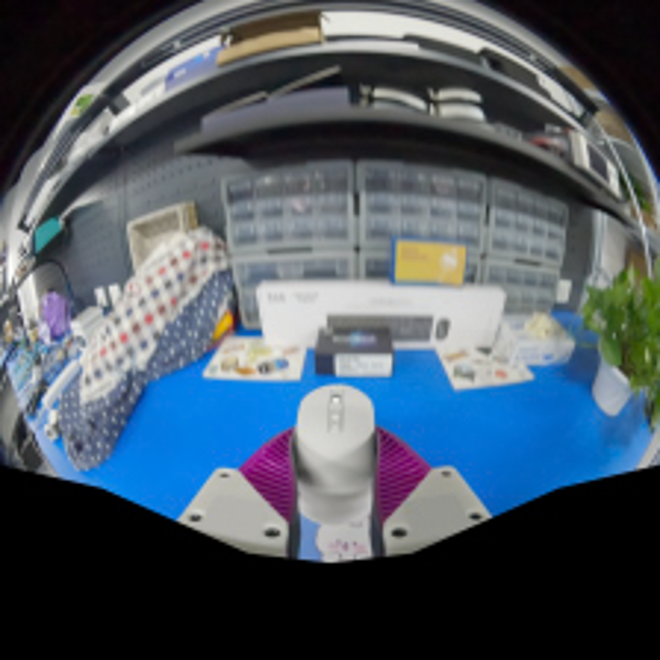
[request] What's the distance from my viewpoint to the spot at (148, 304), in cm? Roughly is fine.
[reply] Roughly 43 cm.
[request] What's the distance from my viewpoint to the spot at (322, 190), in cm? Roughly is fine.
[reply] Roughly 46 cm.
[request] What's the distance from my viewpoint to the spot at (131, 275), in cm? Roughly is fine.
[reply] Roughly 76 cm.
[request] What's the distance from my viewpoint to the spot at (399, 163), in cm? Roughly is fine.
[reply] Roughly 41 cm.
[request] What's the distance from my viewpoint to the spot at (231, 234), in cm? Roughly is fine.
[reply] Roughly 52 cm.
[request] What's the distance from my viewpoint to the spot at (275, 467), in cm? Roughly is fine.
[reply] Roughly 10 cm.
